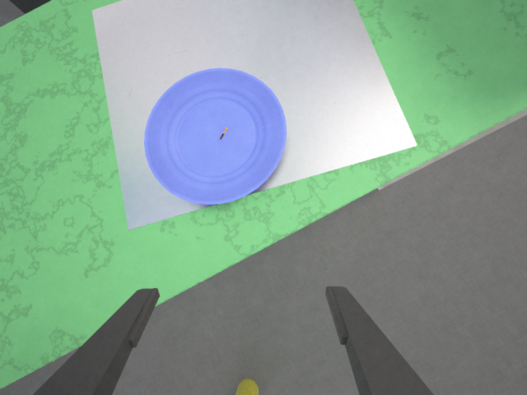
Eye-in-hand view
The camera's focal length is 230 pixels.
[request] How far is the plate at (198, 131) laterally from where the fingertips are?
1) 8.0 cm right 2) 8.0 cm left
[reply] 2) 8.0 cm left
[request] How much reach is still needed along the approach axis to get level with the plate?
1) 12.2 cm 2) 26.4 cm 3) 5.7 cm 4) 2.6 cm
[reply] 2) 26.4 cm
[request] how much left or right till im lined up with point (373, 160)
1) 16.2 cm right 2) 16.2 cm left
[reply] 1) 16.2 cm right
[request] In the approach direction, what's the distance between the fingertips and point (315, 125)?
1) 15.1 cm 2) 8.9 cm 3) 25.6 cm 4) 43.3 cm
[reply] 3) 25.6 cm
[request] Is point (373, 160) beyond where the jaws end up after a 30 cm advance along their pointing direction?
1) Yes 2) No
[reply] 2) No
